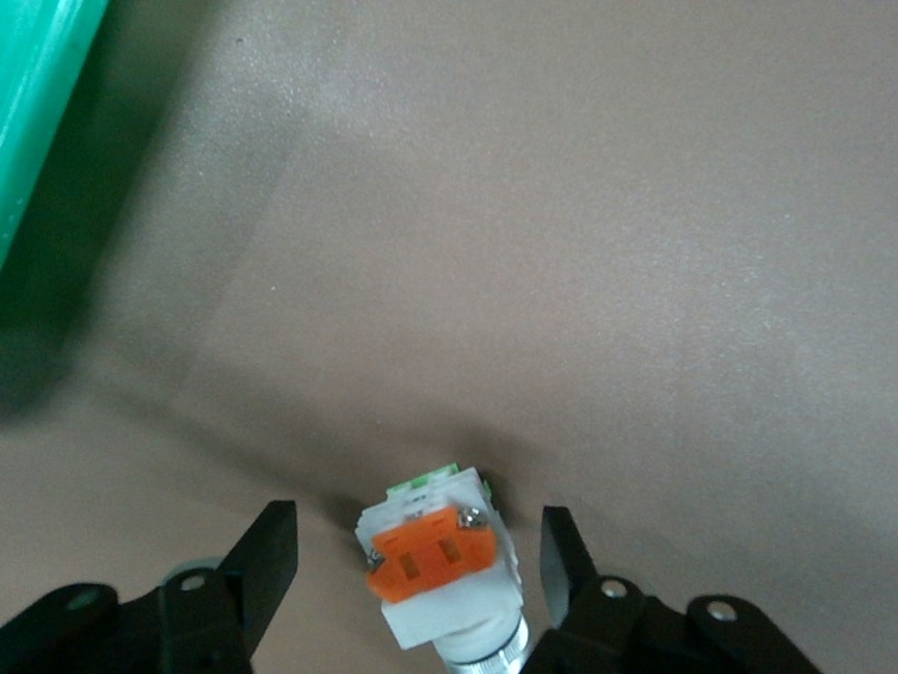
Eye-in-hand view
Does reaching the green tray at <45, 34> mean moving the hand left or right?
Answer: left
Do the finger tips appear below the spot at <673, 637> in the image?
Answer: no
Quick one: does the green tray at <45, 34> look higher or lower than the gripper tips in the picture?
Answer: higher
